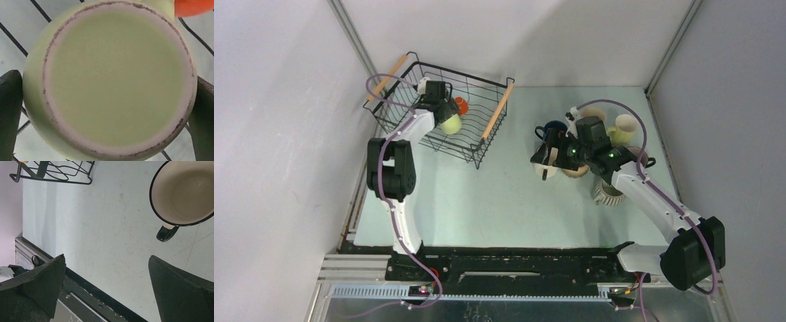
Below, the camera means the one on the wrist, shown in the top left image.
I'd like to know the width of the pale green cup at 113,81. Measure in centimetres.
6.4 cm

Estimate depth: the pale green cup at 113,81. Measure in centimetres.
10.9 cm

